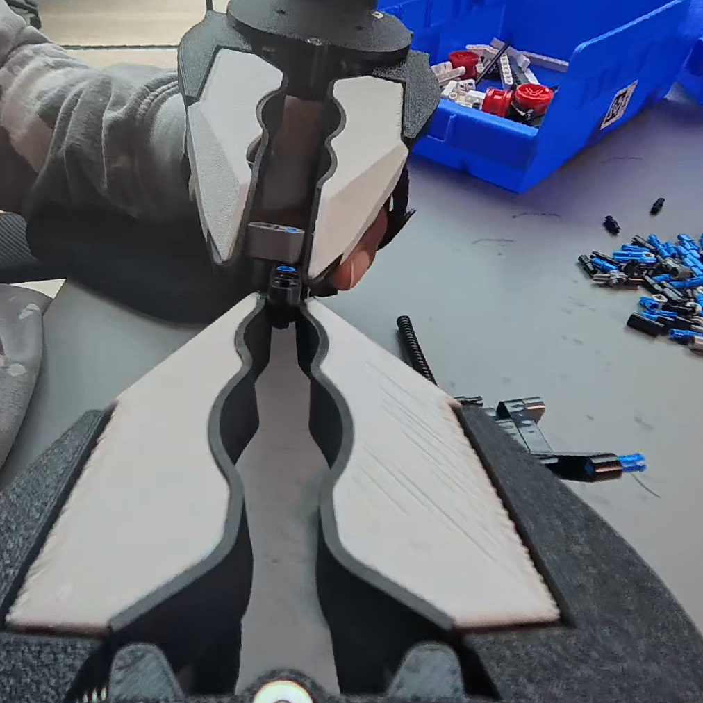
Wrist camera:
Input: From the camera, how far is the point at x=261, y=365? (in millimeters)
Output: 125 millimeters.
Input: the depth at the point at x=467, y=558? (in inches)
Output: 2.9 inches.
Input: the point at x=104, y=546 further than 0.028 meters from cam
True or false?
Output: True.
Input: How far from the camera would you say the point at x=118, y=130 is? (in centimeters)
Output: 29.9 centimeters.
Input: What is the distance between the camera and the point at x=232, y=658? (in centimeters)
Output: 18.6 centimeters.
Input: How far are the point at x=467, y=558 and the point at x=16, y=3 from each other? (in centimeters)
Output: 409.2 centimeters.
